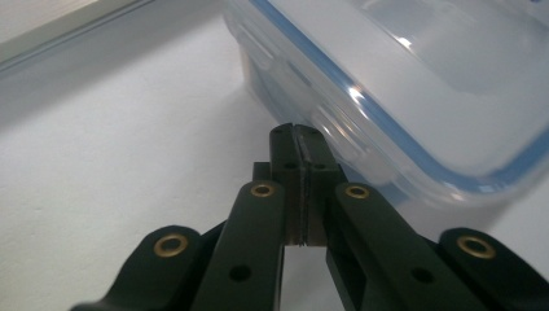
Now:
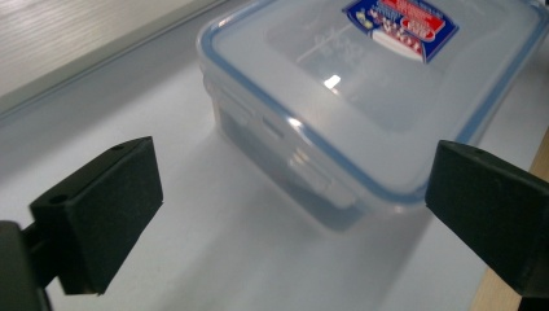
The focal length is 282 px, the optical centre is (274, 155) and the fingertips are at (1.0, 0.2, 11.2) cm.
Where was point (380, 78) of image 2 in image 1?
[470, 28]
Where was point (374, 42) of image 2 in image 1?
out of view
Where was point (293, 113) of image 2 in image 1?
[330, 56]
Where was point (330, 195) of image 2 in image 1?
[363, 166]
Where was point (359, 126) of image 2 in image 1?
[422, 83]
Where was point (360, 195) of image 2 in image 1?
[404, 170]
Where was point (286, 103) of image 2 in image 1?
[324, 43]
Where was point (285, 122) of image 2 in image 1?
[316, 67]
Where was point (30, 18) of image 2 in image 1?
out of view
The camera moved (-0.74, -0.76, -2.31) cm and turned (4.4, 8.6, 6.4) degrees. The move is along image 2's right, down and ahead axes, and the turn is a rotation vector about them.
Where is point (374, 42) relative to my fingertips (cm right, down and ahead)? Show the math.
In image 1: out of view, so can't triangulate
Depth ≈ 13.4 cm
Right of the camera = (x - centre x) × depth / focal length = (374 - 274) × 13.4 / 282 = 4.8 cm
Down from the camera = (y - centre y) × depth / focal length = (42 - 155) × 13.4 / 282 = -5.4 cm
Offset = (right, down, depth) - fingertips = (4.8, -5.4, 13.4) - (1.0, 0.2, 11.2) = (3.8, -5.6, 2.2) cm
Is that point where the fingertips would close? no
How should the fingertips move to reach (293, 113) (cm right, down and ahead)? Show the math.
In image 1: (330, 56)
Lens distortion: small
With the camera's turn undone = (330, 56) rotated by (-4.4, -8.6, -6.4) degrees = (277, 78)
Parallax in y = 78 - 113 = -35 px
Pixels from centre = 78 - 155 = -77 px
Depth = (focal length × move down - pixels from centre × move ahead) / parallax = (282 × (-0.76) - (-77) × (-2.31)) / (-35) = (-214.32 - 177.87) / (-35) = -392.19 / (-35) = 11.2 cm
Right of the camera = (x - centre x) × depth / focal length = (293 - 274) × 11.2 / 282 = 0.8 cm
Down from the camera = (y - centre y) × depth / focal length = (113 - 155) × 11.2 / 282 = -1.7 cm
Offset = (right, down, depth) - fingertips = (0.8, -1.7, 11.2) - (1.0, 0.2, 11.2) = (-0.2, -1.9, 0.0) cm
Is that point where the fingertips would close? maybe
